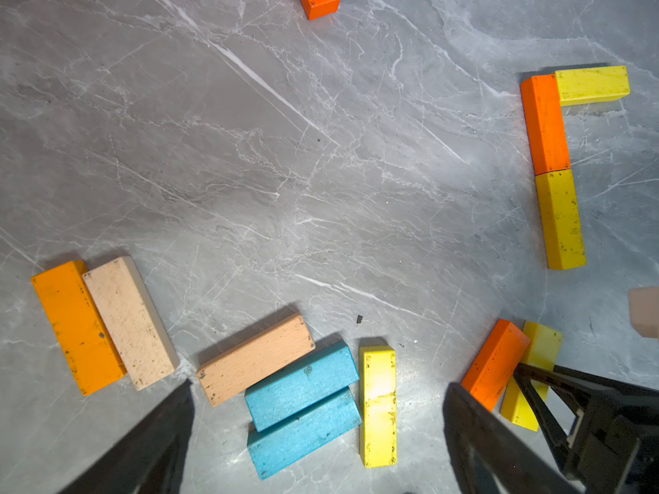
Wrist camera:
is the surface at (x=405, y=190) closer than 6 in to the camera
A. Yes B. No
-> B
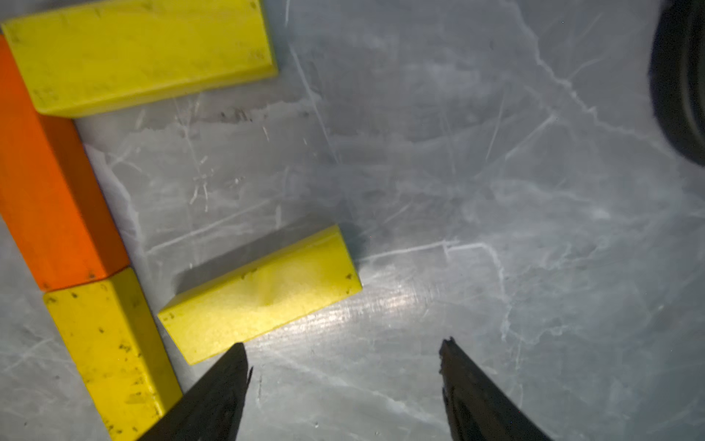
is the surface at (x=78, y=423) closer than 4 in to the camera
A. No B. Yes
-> A
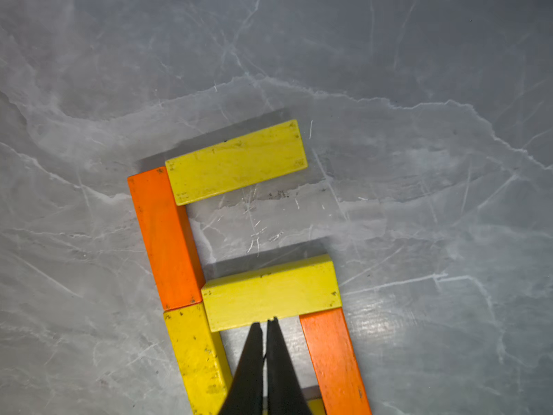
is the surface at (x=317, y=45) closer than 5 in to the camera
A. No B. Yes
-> A
